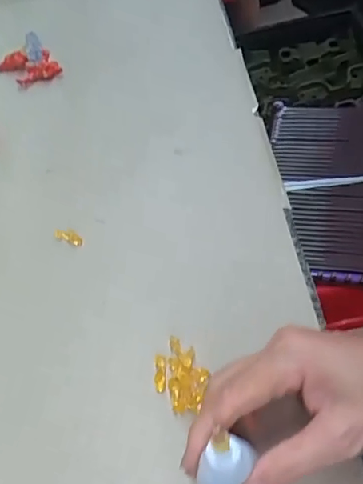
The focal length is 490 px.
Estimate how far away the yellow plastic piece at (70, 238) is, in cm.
38.3
